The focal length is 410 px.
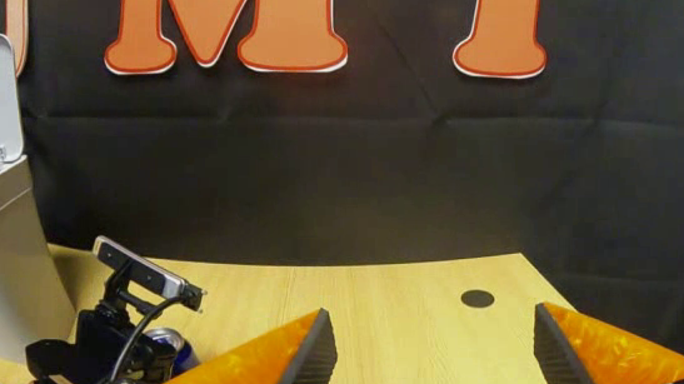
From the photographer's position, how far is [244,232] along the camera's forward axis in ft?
2.113

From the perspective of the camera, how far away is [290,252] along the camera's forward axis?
66.8 cm

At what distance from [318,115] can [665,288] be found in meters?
0.871

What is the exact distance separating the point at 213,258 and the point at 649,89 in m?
0.836

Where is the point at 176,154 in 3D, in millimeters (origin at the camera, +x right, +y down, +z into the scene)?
(-251, -55, 570)

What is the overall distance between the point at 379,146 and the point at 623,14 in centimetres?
49.2

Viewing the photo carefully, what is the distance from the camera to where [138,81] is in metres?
0.509

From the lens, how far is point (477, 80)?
53.6 cm

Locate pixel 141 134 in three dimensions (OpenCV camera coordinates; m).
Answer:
(-0.306, -0.085, 0.551)

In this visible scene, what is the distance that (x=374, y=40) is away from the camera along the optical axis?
1.649 ft

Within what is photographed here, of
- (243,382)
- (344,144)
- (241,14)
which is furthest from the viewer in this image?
(344,144)

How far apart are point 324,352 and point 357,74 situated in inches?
17.99

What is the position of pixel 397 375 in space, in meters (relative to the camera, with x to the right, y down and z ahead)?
(0.054, 0.251, 0.435)

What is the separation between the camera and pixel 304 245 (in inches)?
26.03

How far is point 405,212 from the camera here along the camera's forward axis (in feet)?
2.092

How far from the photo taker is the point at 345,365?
458mm

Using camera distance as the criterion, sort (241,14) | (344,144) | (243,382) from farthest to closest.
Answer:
(344,144)
(241,14)
(243,382)

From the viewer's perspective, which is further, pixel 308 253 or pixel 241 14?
pixel 308 253

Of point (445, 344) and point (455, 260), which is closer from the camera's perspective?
point (445, 344)

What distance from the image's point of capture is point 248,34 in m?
0.483

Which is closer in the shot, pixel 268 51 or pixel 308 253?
pixel 268 51

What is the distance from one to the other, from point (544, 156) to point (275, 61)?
0.457 m

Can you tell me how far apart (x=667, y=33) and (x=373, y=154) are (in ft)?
1.871
